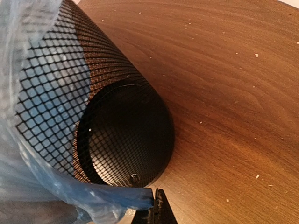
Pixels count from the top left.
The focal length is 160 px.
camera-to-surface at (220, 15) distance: 0.237m
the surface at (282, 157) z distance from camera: 0.147m
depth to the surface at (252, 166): 0.163m
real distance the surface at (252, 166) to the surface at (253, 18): 0.246m
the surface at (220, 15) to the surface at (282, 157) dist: 0.254m
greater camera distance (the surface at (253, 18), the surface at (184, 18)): The surface at (184, 18)
